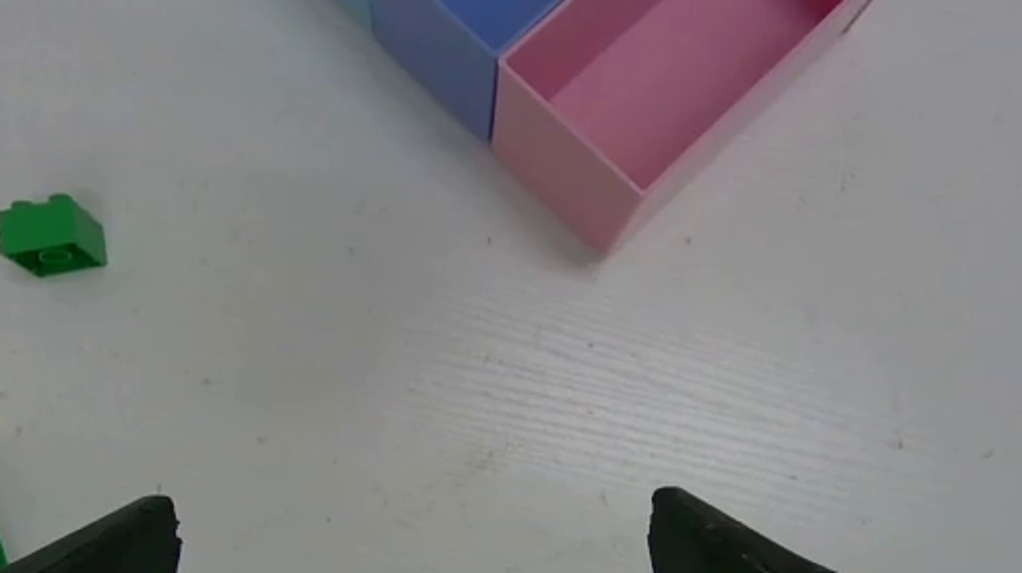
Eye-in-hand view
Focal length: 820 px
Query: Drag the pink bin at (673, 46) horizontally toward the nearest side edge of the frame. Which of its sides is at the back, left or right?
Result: left
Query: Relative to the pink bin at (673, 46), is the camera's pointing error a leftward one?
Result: yes
